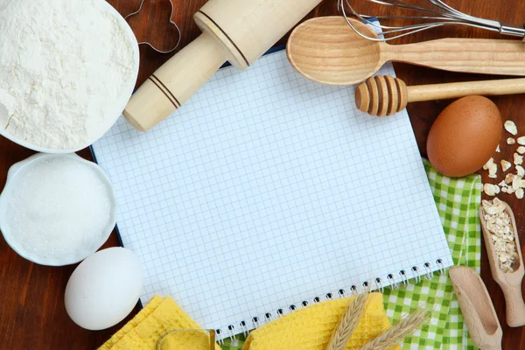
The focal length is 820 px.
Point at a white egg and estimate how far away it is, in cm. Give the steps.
Position in the image: (104, 289)
Edge pixels: (76, 323), (133, 254)
Apparent size = √((133 − 76)² + (323 − 254)²) = 89 px
Physical size ≈ 5.4 cm
Distance = focal length × physical size ÷ apparent size = 820 × 5.4 ÷ 89 = 49.8 cm
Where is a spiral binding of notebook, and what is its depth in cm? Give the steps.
Position in the image: (339, 294)
Edge pixels: (217, 334), (443, 264)
Apparent size = √((443 − 217)² + (334 − 264)²) = 237 px
Physical size ≈ 15.7 cm
Distance = focal length × physical size ÷ apparent size = 820 × 15.7 ÷ 237 = 54.3 cm
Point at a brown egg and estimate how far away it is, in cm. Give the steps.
Position in the image: (465, 136)
Edge pixels: (439, 171), (491, 101)
Apparent size = √((491 − 439)² + (171 − 101)²) = 87 px
Physical size ≈ 5.5 cm
Distance = focal length × physical size ÷ apparent size = 820 × 5.5 ÷ 87 = 51.8 cm
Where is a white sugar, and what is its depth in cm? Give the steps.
Position in the image: (58, 208)
Edge pixels: (10, 234), (104, 183)
Apparent size = √((104 − 10)² + (234 − 183)²) = 107 px
Physical size ≈ 6.6 cm
Distance = focal length × physical size ÷ apparent size = 820 × 6.6 ÷ 107 = 50.6 cm
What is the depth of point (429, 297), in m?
0.55
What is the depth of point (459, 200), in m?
0.55
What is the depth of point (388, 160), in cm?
54.9
